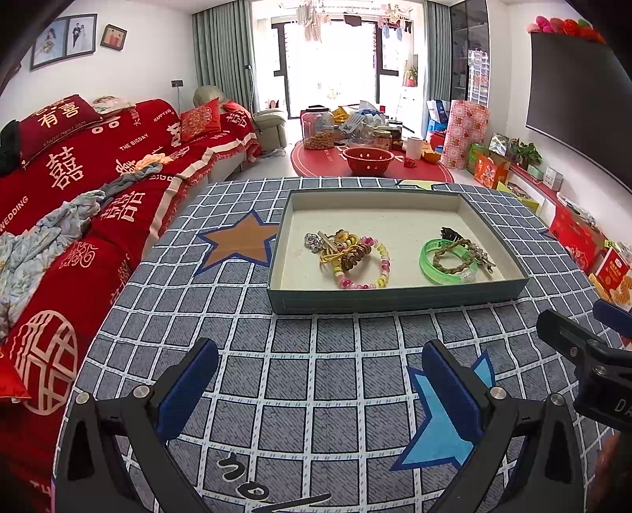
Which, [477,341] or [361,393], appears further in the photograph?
[477,341]

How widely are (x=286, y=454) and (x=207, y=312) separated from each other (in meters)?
0.16

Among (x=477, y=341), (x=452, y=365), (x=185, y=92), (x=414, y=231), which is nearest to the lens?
(x=452, y=365)

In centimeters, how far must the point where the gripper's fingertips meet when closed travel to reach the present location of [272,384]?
8.5

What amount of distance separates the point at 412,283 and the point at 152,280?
1.081 ft

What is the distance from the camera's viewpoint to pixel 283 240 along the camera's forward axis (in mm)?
293

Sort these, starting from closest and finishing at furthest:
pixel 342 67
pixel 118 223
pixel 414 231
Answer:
pixel 414 231 → pixel 118 223 → pixel 342 67

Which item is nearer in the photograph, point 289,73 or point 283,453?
point 283,453

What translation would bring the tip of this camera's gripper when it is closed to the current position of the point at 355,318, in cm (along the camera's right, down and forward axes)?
(3.5, 1.1, 9.6)

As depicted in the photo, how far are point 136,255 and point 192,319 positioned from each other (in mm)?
736

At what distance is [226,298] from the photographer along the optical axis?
0.819 feet

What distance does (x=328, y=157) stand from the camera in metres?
0.97

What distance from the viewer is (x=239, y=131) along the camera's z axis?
1.75m

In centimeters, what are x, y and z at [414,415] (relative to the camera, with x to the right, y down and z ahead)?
(7.3, 11.1, 15.2)

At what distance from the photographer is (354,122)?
3.696ft

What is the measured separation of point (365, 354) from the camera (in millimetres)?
196

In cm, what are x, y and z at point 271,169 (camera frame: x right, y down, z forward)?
(-43.0, -92.4, 207.5)

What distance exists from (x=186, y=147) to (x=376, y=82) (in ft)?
12.75

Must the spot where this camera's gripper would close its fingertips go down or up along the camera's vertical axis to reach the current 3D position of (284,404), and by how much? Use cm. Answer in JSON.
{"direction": "down", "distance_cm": 6.9}

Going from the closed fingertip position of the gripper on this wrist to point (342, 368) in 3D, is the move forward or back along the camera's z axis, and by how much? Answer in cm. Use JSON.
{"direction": "forward", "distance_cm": 5.8}

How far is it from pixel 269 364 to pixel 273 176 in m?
1.99

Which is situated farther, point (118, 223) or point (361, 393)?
point (118, 223)

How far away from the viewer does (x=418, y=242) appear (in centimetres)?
30.5

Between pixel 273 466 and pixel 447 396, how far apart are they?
0.14 meters

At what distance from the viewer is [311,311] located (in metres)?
0.23

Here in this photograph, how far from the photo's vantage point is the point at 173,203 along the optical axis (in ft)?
3.12

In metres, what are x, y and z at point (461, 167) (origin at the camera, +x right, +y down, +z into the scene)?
(1.524, -1.094, 2.118)
